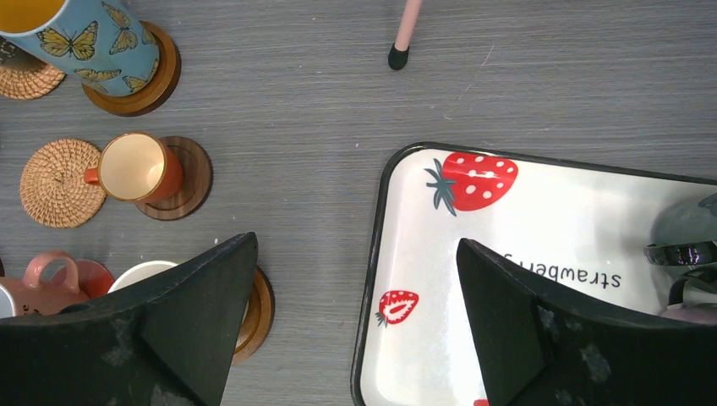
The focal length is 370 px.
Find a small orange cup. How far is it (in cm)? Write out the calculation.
Location: (138, 172)
Edge pixels: (121, 200), (156, 139)
Span in pixels = sqrt((156 - 121)**2 + (200 - 139)**2) = 70 px
Real span ~ 6.2 cm
Distance from the camera = focal length * real span / span in pixels = 370 * 6.2 / 70 = 32.8 cm
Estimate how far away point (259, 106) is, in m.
0.390
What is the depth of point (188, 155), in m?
0.380
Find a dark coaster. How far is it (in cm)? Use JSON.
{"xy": [175, 207], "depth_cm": 37.1}
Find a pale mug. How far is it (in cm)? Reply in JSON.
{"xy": [30, 296], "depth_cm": 29.8}
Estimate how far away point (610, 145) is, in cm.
35.7
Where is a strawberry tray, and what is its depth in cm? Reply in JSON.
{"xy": [559, 213], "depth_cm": 34.7}
